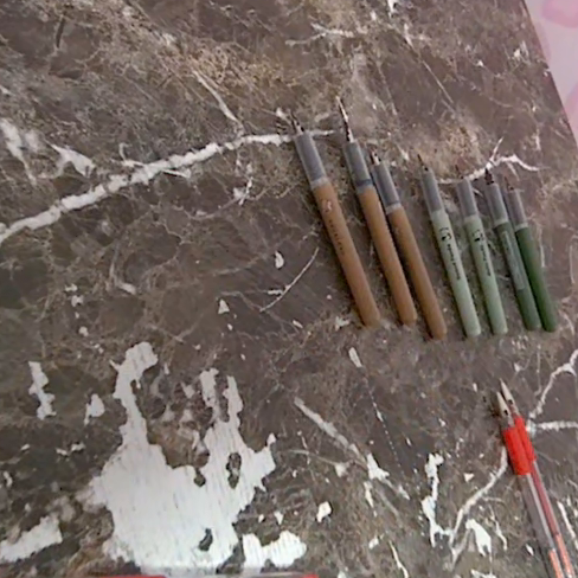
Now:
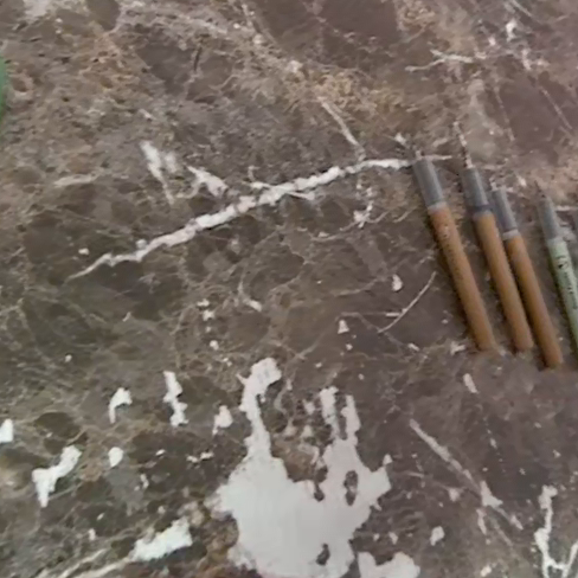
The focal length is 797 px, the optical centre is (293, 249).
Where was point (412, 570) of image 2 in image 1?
[298, 548]
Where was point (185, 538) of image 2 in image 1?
[54, 535]
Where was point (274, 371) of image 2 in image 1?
[150, 355]
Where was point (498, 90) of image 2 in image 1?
[379, 65]
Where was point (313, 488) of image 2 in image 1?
[193, 473]
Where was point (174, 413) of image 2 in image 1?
[41, 405]
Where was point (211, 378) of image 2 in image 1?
[81, 366]
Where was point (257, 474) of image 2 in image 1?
[133, 463]
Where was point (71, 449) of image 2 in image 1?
out of view
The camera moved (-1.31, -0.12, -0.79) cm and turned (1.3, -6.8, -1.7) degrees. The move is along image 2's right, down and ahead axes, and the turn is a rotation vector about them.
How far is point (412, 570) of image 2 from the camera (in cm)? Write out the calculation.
In image 1: (298, 548)
Lens distortion: small, but non-square pixels can throw off triangulation
Estimated depth ≈ 36.7 cm
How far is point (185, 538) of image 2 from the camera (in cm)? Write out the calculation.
In image 1: (54, 535)
Lens distortion: small, but non-square pixels can throw off triangulation
Estimated depth ≈ 29.7 cm
